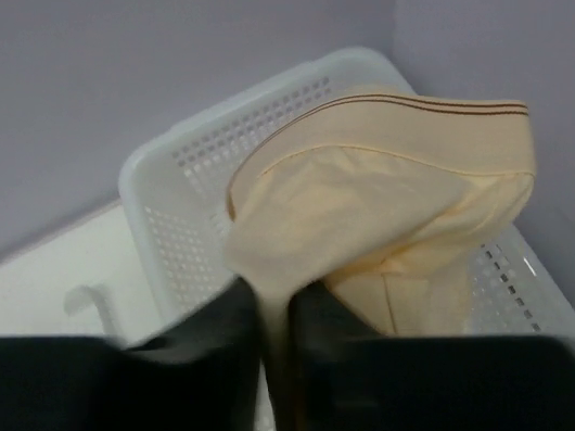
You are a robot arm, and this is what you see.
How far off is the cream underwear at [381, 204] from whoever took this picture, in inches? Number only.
4.5
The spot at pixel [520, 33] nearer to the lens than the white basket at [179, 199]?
yes
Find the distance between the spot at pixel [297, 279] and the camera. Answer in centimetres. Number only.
10.4
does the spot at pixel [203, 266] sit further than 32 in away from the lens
no
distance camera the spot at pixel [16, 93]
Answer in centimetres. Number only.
30.4
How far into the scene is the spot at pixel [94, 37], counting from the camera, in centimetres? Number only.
28.9
